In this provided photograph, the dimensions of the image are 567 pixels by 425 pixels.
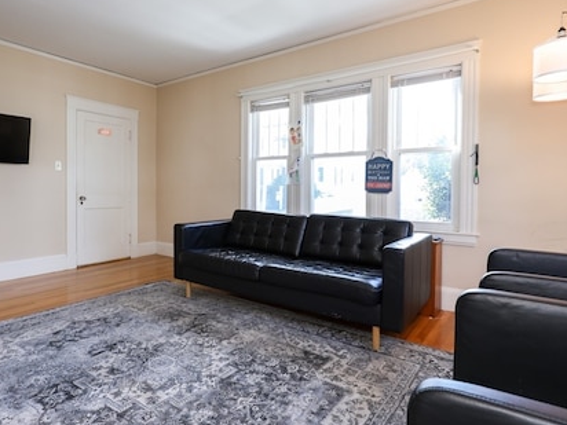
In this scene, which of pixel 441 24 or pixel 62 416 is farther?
pixel 441 24

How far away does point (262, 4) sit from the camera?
123 inches

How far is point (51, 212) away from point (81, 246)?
62 centimetres

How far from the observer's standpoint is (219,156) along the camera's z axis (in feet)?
15.9

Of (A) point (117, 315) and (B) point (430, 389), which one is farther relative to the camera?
(A) point (117, 315)

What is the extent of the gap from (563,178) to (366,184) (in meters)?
1.51

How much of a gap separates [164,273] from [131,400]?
9.08 ft

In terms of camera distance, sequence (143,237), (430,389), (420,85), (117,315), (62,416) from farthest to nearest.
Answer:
(143,237), (420,85), (117,315), (62,416), (430,389)

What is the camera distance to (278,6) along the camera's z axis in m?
3.15

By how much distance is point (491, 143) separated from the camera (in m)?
3.14

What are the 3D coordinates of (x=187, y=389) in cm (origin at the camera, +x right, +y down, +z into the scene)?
(-52, 95, 191)

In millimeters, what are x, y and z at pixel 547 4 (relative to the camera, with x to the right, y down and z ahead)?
(2029, -1625, 2891)

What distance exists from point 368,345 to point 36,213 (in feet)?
13.3

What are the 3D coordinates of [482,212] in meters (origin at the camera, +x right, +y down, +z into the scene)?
(1.68, -0.01, 3.22)

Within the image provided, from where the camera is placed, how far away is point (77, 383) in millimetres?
1911

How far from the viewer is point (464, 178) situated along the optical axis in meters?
3.26

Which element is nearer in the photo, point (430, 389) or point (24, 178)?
point (430, 389)

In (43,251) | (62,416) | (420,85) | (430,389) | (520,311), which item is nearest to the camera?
(430,389)

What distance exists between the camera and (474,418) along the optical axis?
2.51ft

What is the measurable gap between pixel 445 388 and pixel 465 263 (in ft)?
9.22

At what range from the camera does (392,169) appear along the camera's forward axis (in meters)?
3.58

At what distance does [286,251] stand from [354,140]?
1.39 metres

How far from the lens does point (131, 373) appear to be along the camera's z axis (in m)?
2.04
